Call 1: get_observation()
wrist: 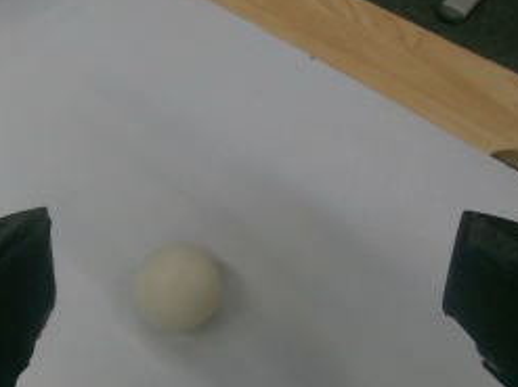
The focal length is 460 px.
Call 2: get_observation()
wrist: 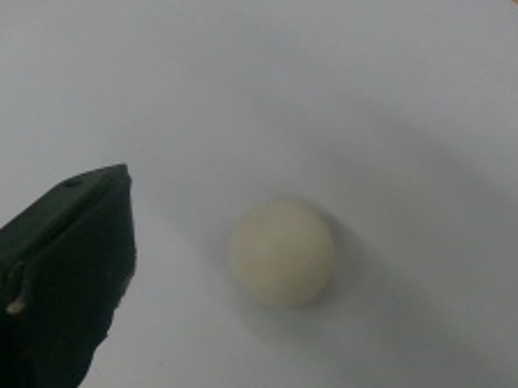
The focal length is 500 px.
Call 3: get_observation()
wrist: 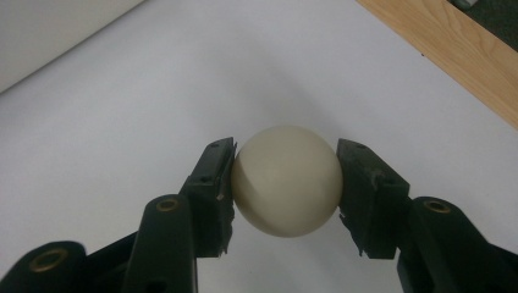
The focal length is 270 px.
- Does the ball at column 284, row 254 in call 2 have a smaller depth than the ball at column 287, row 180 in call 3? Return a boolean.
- false
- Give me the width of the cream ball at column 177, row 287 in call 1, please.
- 1.6 inches
